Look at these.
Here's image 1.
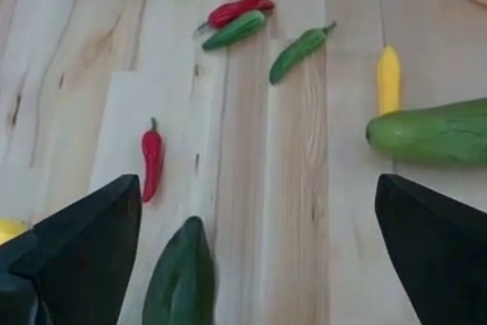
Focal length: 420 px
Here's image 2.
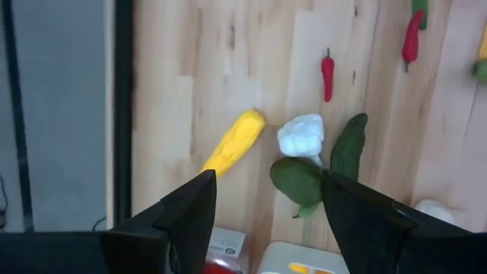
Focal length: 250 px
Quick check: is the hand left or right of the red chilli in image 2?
left
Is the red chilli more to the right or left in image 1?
left
